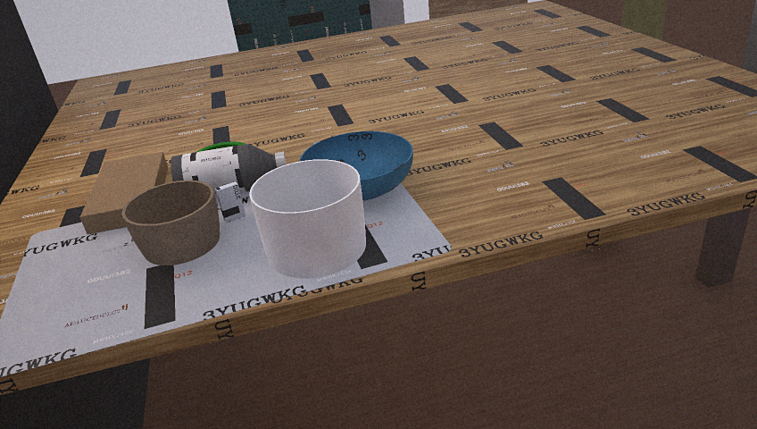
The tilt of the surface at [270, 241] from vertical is 2 degrees.
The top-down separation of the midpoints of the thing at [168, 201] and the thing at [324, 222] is 7.3 inches.
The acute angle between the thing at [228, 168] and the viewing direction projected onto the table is 84 degrees.
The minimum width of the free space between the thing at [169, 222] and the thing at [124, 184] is 1.2 inches.
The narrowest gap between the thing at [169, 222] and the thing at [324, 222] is 2.6 inches.
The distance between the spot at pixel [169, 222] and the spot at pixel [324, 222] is 7.6 inches.
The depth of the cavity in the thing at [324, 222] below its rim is 3.4 inches.
